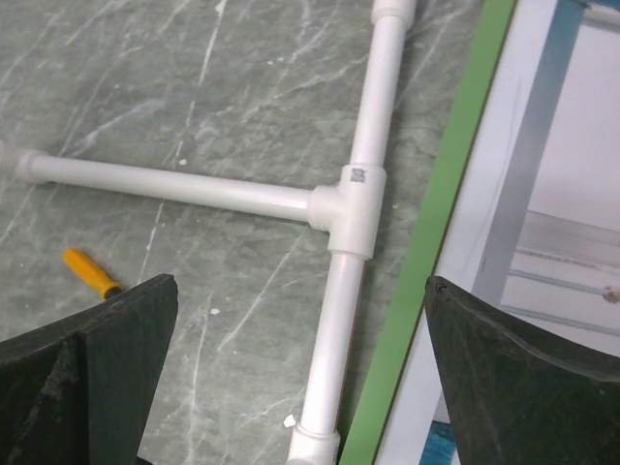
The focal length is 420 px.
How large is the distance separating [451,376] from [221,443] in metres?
0.273

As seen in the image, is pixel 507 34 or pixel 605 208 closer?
pixel 605 208

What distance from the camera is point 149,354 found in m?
0.125

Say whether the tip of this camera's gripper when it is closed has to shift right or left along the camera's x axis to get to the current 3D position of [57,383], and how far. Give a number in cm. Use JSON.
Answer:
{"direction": "left", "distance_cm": 4.5}

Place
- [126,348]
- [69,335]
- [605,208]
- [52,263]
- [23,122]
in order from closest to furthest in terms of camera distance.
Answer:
1. [69,335]
2. [126,348]
3. [605,208]
4. [52,263]
5. [23,122]

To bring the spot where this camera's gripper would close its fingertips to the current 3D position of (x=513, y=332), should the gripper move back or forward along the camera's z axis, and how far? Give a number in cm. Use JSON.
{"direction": "back", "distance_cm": 5.9}

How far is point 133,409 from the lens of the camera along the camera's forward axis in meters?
0.114

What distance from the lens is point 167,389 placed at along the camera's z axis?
1.166 ft

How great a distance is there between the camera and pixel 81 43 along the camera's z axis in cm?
46.6

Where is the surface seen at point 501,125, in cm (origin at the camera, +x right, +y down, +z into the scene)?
(13.7, -7.7, 29.8)

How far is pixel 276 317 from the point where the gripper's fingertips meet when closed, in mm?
195

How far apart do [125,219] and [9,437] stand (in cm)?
35.9

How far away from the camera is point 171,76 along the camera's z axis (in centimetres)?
41.6

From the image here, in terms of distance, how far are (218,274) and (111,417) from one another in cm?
25.8

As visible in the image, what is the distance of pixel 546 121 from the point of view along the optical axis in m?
0.290

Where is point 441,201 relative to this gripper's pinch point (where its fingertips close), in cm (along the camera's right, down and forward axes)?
(9.6, -4.0, 14.5)

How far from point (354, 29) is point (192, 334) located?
296 millimetres

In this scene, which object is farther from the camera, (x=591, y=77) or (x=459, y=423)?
(x=591, y=77)

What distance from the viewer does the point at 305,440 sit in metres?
0.282

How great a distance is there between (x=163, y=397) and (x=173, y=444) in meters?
0.038

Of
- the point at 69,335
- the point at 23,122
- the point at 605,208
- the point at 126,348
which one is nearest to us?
the point at 69,335

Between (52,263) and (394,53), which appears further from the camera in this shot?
(52,263)

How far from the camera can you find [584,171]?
27.8 centimetres

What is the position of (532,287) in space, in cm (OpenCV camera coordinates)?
(14.7, 3.6, 27.5)

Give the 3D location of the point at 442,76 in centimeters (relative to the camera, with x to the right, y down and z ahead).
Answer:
(10.5, -12.4, 33.0)

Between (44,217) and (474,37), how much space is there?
17.41 inches

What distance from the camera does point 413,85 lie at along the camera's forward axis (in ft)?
1.102
